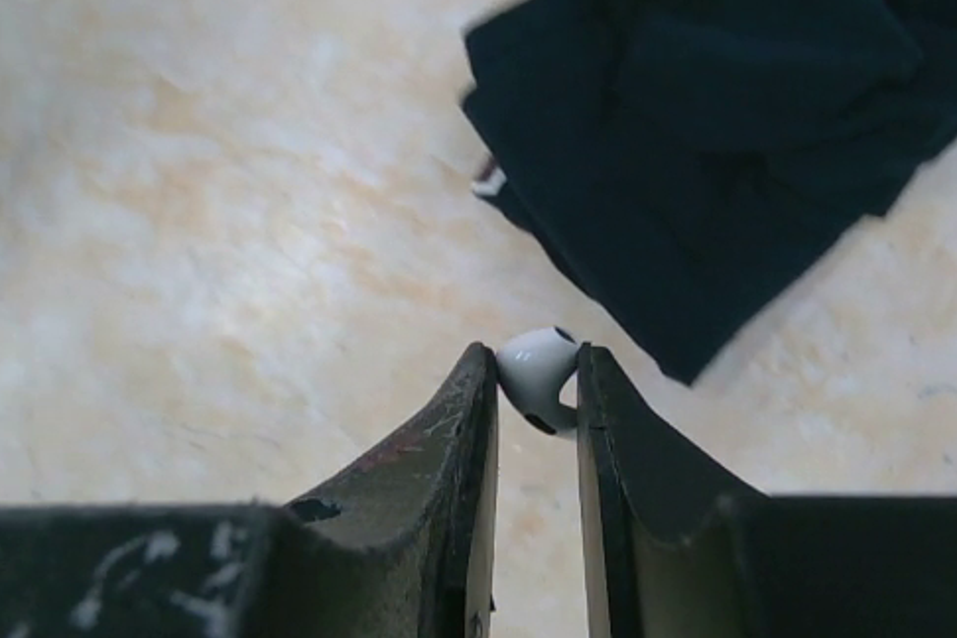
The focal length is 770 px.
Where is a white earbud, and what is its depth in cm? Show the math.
Pixel: (538, 361)
Opposite edges: (535, 425), (538, 329)
Size in the image = sqrt((538 - 535)^2 + (425 - 329)^2) = 96 px
Physical size ≈ 1.9 cm
Depth = focal length * physical size / size in the image = 770 * 1.9 / 96 = 15.2 cm
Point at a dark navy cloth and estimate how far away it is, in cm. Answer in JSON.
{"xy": [753, 36], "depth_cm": 27.8}
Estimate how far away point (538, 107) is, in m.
0.31
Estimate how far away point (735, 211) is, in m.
0.32
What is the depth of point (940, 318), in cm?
32.5
